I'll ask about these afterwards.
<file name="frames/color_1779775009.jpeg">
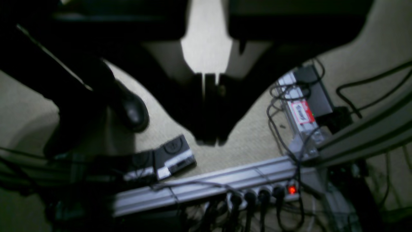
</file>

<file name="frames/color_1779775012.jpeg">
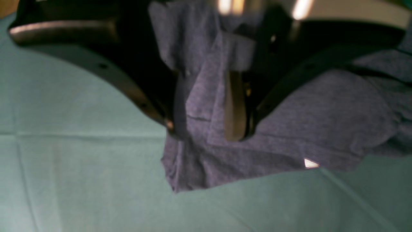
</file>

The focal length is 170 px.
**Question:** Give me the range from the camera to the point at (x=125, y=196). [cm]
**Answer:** 25.2

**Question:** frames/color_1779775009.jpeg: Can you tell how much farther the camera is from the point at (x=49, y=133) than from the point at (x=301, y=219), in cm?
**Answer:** 20.1

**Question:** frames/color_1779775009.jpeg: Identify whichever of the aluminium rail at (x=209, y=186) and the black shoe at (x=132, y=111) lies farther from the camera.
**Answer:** black shoe

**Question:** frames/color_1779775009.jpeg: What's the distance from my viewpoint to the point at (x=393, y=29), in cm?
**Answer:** 73.1

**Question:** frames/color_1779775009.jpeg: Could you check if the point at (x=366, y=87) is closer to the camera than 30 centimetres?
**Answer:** Nope.

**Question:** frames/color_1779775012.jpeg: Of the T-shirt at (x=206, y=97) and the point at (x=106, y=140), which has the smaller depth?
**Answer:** T-shirt at (x=206, y=97)

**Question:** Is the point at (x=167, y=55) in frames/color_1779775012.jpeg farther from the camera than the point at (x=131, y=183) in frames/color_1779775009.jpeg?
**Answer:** Nope.

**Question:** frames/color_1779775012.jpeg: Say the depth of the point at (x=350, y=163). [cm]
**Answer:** 18.2

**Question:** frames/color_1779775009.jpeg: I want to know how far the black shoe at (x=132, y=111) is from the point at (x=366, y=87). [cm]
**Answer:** 88.7

